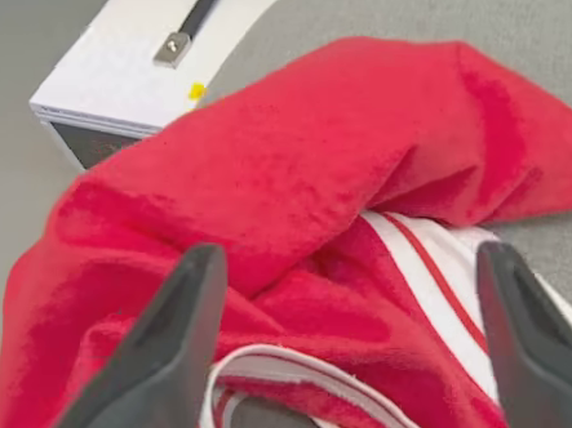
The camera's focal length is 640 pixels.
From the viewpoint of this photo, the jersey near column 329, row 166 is 0.190 metres away.
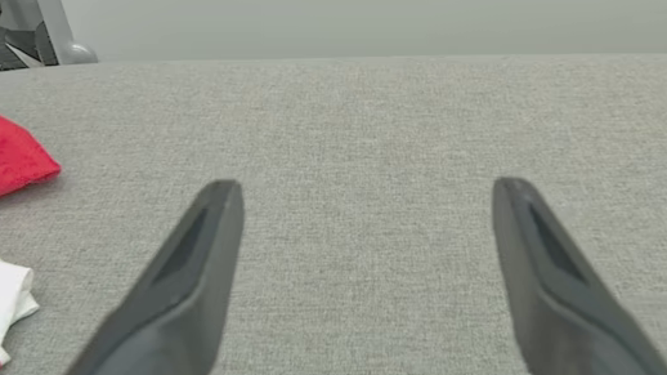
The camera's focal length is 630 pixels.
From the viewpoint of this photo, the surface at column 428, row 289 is 0.274 metres away.
